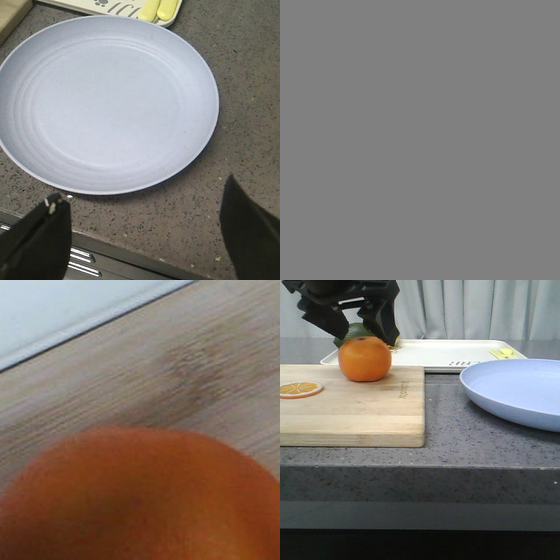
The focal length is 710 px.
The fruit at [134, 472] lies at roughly 12.6 centimetres from the camera.
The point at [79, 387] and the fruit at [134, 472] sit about 7.2 centimetres from each other.
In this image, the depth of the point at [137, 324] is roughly 19.9 centimetres.
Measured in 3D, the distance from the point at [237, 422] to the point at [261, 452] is 1.0 centimetres.
